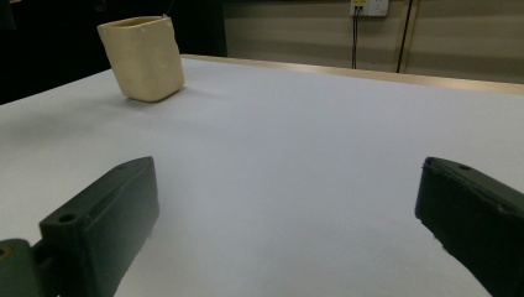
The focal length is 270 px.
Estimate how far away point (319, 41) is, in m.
1.48
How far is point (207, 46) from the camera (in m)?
1.30
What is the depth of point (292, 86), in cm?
41.1
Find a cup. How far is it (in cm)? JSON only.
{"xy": [137, 38], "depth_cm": 35.2}
